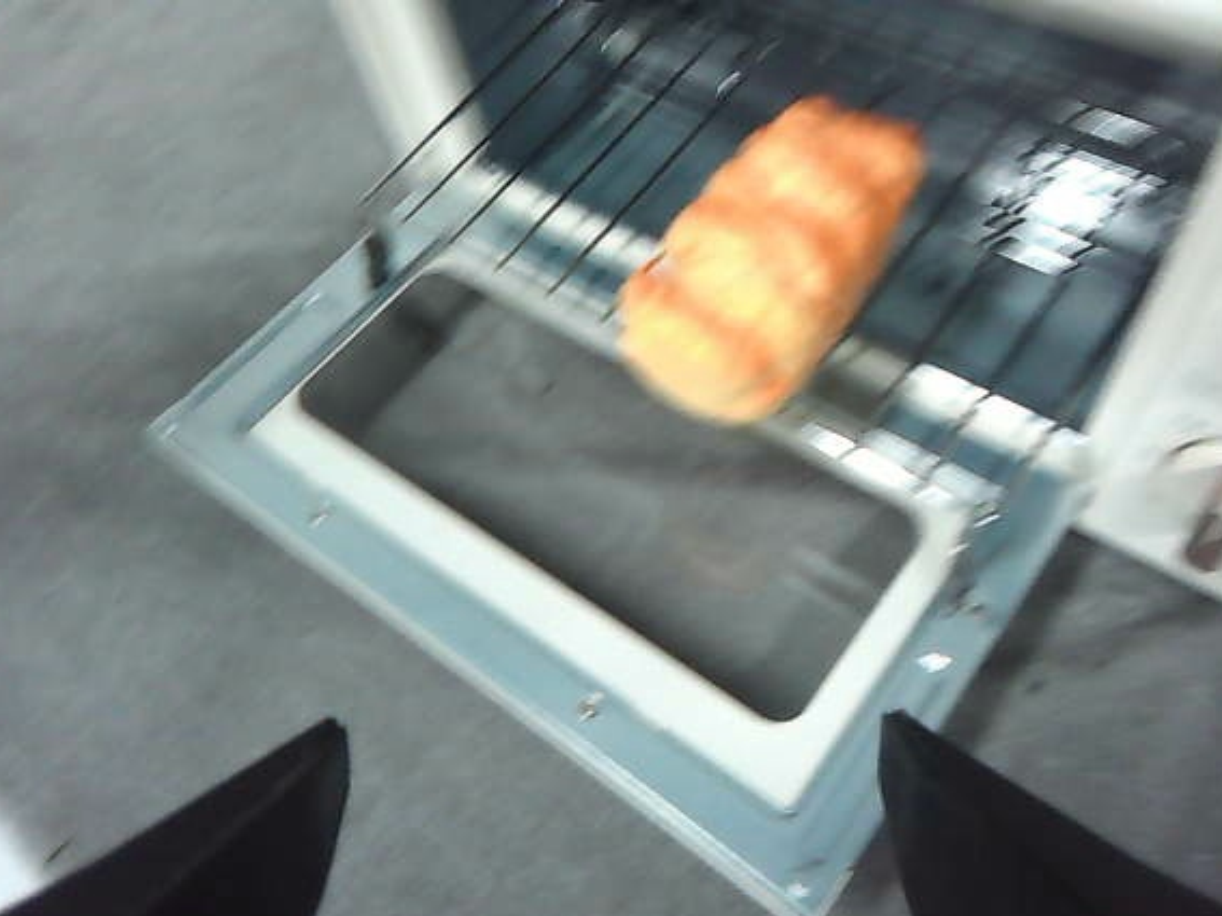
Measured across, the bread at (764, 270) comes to 5.6 centimetres.
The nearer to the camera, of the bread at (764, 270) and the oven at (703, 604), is the bread.
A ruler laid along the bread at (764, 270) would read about 10.5 centimetres.
